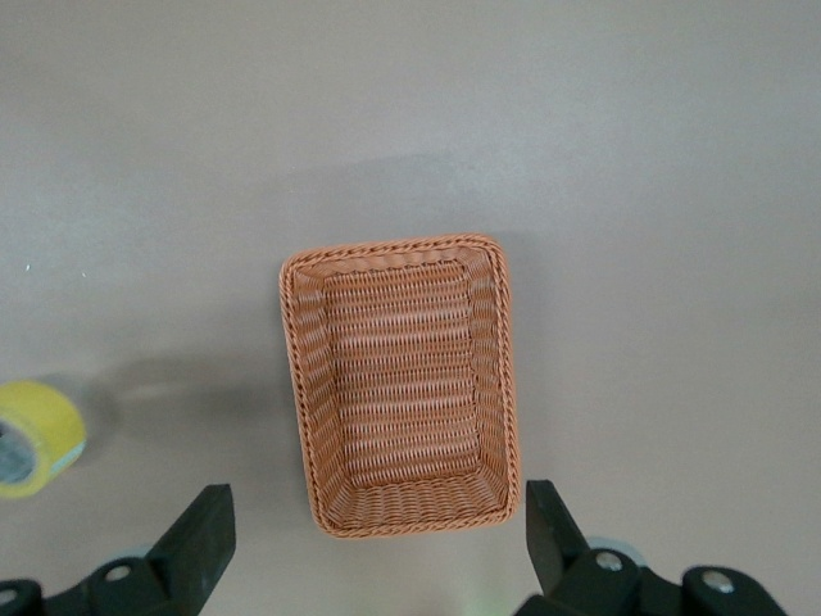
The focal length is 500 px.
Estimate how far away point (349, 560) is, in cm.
64.4
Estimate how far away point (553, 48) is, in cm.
54.4
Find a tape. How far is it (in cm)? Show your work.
Position in the image: (41, 424)
Edges: (42, 384), (42, 487)
Apparent size = 487 − 384 = 103 px
Real size ≈ 11.8 cm
Distance = focal length × real size ÷ apparent size = 500 × 11.8 ÷ 103 = 57.3 cm
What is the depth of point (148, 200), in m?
0.574
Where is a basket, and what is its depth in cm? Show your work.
Position in the image: (398, 326)
Edges: (390, 242), (418, 532)
Apparent size = √((418 − 390)² + (532 − 242)²) = 291 px
Real size ≈ 32.6 cm
Distance = focal length × real size ÷ apparent size = 500 × 32.6 ÷ 291 = 56.0 cm
